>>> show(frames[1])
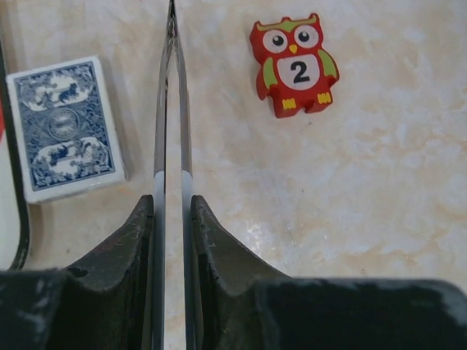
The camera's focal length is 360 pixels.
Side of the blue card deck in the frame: left.
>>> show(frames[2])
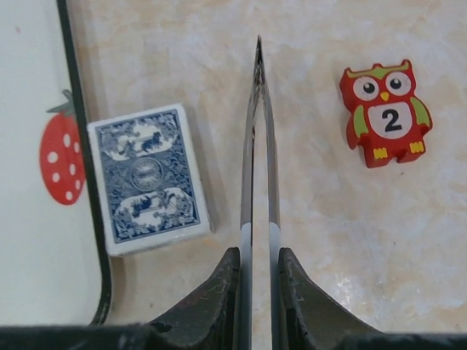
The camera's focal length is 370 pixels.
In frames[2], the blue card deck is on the left.
